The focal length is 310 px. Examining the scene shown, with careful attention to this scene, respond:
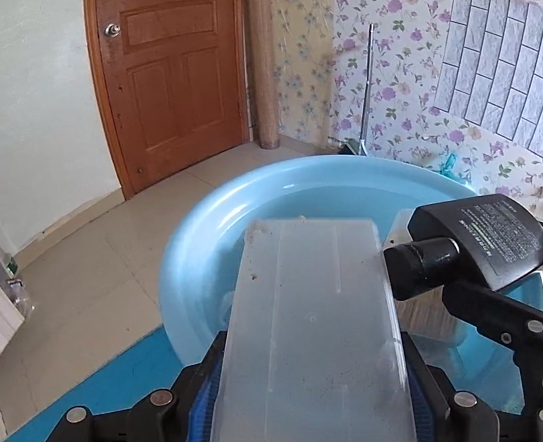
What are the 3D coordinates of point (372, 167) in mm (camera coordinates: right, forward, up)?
(94, 278, 52)

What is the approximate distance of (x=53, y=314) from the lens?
951mm

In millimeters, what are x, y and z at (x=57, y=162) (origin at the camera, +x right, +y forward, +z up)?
(-1020, 1189, 306)

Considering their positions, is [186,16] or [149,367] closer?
[149,367]

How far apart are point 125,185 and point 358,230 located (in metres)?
1.623

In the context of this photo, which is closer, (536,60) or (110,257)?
(536,60)

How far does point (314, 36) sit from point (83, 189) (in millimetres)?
1378

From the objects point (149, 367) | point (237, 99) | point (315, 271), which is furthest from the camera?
point (237, 99)

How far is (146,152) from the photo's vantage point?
1.531 m

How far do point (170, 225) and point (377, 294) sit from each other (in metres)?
1.312

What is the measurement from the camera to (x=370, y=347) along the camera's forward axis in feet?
0.307

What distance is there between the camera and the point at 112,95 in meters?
1.264

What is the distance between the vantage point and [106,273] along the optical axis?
111.2cm

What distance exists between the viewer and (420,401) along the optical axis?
0.229 ft

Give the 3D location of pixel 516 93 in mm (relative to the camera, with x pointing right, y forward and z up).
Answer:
(887, 817, 524)

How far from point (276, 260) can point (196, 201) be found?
1386 millimetres

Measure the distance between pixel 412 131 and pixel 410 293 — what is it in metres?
1.345

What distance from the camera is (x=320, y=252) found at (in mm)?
133

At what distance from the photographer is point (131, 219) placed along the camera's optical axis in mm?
1395

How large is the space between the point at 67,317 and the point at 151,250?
45.1cm

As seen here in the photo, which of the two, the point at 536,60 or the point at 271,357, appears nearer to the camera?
the point at 271,357

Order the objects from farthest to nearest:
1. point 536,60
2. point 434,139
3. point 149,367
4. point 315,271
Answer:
1. point 434,139
2. point 536,60
3. point 149,367
4. point 315,271

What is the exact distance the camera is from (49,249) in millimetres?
1277
